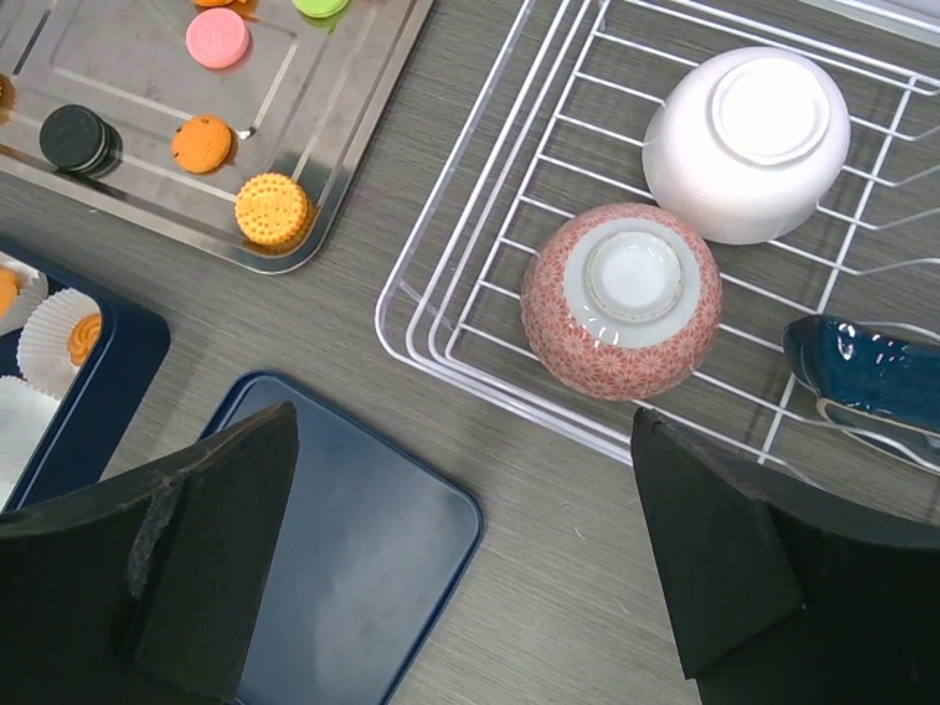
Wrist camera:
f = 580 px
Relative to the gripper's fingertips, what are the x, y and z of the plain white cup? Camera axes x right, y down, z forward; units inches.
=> (5.7, -4.9, 5.7)
